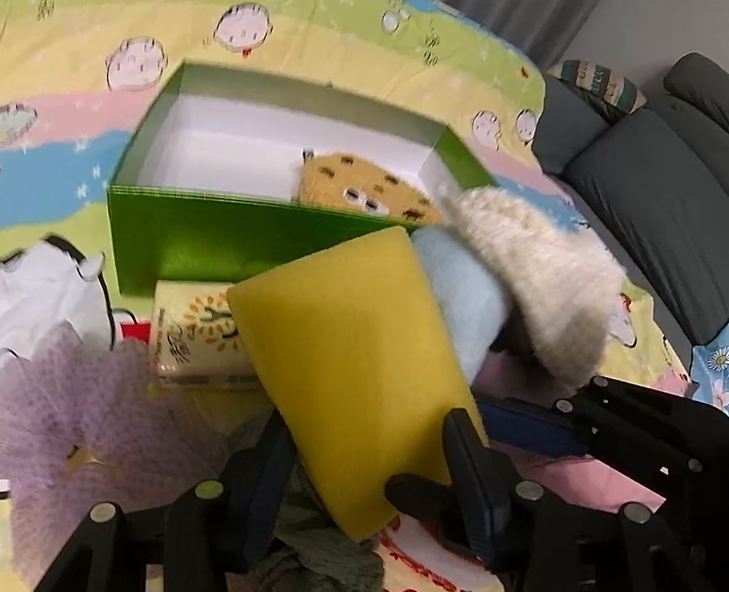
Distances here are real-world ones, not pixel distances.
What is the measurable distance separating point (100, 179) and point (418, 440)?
0.282m

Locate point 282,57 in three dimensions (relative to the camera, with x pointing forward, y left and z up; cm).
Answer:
(41.1, 10.8, 31.3)

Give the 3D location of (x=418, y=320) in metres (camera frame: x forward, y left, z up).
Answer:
(0.118, -0.017, -0.008)

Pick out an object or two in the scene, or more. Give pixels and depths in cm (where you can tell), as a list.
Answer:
- pale blue plush [465, 291]: 15.0 cm
- cream fleece cloth [545, 285]: 13.7 cm
- lilac mesh puff [87, 390]
- yellow sponge [349, 352]: 10.8 cm
- tissue pack [197, 333]: 16.1 cm
- green box [252, 230]: 16.6 cm

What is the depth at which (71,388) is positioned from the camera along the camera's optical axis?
0.366ft

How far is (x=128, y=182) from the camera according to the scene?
15.8cm

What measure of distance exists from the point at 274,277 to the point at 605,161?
95.5cm

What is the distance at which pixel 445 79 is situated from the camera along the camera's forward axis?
53.7 cm

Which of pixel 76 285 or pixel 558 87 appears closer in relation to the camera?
pixel 76 285

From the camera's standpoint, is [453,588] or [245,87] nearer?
[453,588]

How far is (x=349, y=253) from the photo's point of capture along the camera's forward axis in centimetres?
11.7

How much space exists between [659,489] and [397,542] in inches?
4.59

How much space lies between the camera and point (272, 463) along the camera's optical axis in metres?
0.089

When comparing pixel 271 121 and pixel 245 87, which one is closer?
pixel 245 87

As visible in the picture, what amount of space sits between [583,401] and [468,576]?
0.106 meters

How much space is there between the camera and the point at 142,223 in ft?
0.476

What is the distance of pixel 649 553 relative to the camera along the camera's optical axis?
4.4 cm

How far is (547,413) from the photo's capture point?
0.413 ft
